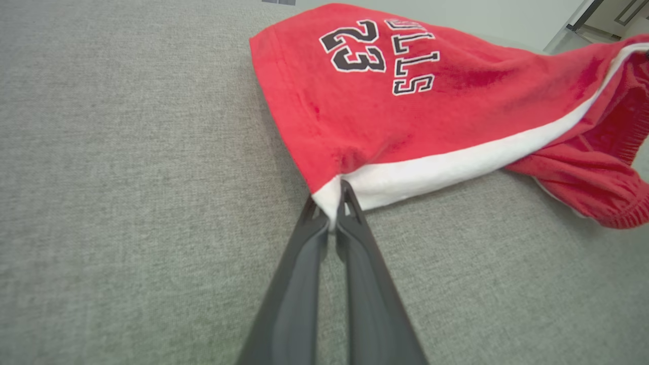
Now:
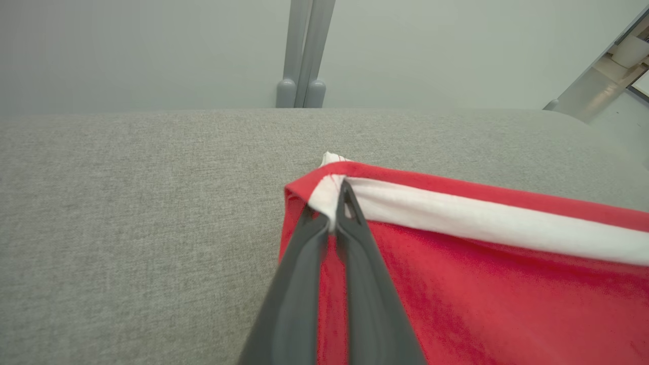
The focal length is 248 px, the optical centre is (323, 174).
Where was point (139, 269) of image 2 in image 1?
[109, 25]
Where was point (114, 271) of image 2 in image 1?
[93, 25]
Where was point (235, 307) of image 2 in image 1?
[168, 44]
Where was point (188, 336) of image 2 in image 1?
[134, 48]
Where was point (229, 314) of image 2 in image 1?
[163, 45]
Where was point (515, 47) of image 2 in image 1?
out of view
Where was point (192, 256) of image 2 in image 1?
[145, 26]
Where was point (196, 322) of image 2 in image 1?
[141, 45]
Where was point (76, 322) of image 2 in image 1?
[65, 37]
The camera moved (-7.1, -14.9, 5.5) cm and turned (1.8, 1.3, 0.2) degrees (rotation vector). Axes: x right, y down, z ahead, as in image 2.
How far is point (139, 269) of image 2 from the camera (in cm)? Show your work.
Match in image 1: (109, 25)
Lens distortion: too large to triangulate
Depth ~ 11.7 cm
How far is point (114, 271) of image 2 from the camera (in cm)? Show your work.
Match in image 1: (93, 25)
Lens distortion: too large to triangulate
Depth ~ 11.3 cm
